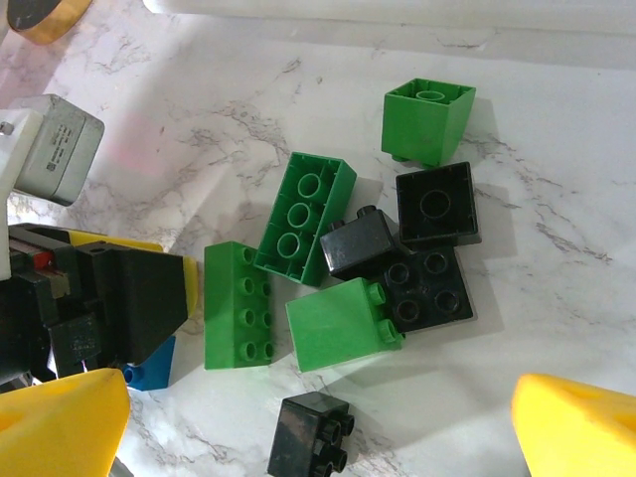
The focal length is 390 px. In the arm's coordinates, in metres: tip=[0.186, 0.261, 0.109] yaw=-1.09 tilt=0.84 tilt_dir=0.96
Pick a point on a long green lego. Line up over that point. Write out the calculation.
Long green lego: at (237, 315)
Spot straight below the gripper: (419, 376)
Error right in the image ≈ -0.080 m
Error up in the image ≈ 0.028 m
Image right, in the arm's axes = (cos(yaw), sin(yaw)) = (cos(-1.09), sin(-1.09)) = (0.462, -0.887)
Image up, in the arm's axes = (-sin(yaw), cos(yaw)) = (0.887, 0.462)
Move = error right · image right + error up · image up = -0.080 · (0.462, -0.887) + 0.028 · (0.887, 0.462) = (-0.012, 0.084) m
Goal = tip + move = (0.186, 0.261) + (-0.012, 0.084) = (0.174, 0.345) m
Length of the move = √((-0.012)² + 0.084²) = 0.085 m
Lined up to begin with (within 0.02 m)? 0.085 ≥ 0.02, so no
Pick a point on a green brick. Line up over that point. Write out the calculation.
Green brick: at (427, 111)
Spot straight below the gripper: (419, 376)
Error right in the image ≈ 0.019 m
Error up in the image ≈ 0.111 m
Image right, in the arm's axes = (cos(yaw), sin(yaw)) = (cos(-1.09), sin(-1.09)) = (0.462, -0.887)
Image up, in the arm's axes = (-sin(yaw), cos(yaw)) = (0.887, 0.462)
Move = error right · image right + error up · image up = 0.019 · (0.462, -0.887) + 0.111 · (0.887, 0.462) = (0.107, 0.034) m
Goal = tip + move = (0.186, 0.261) + (0.107, 0.034) = (0.293, 0.295) m
Length of the move = √(0.107² + 0.034²) = 0.112 m
Lined up to begin with (within 0.02 m)? 0.112 ≥ 0.02, so no
